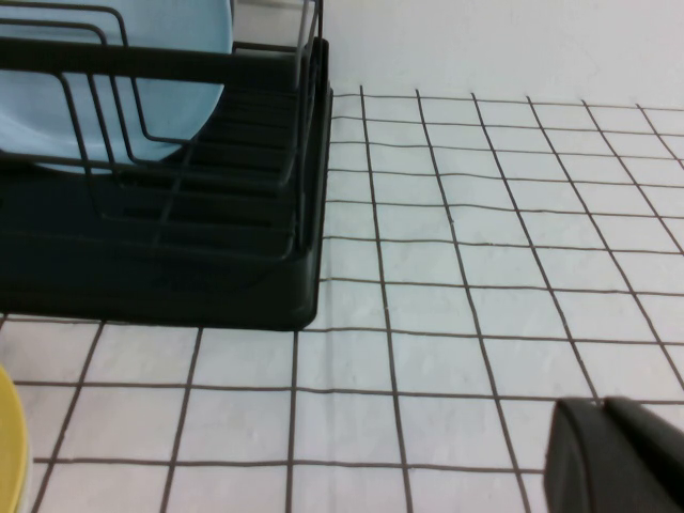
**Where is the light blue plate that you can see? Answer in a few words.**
In the black dish rack

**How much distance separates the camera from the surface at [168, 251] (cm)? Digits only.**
35

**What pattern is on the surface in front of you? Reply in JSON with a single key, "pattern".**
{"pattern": "grid"}

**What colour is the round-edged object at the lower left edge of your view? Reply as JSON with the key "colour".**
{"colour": "yellow"}

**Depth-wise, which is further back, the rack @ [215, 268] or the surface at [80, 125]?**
surface at [80, 125]

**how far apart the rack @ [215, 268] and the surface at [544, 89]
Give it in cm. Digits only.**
42

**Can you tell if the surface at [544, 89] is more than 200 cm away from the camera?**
nope

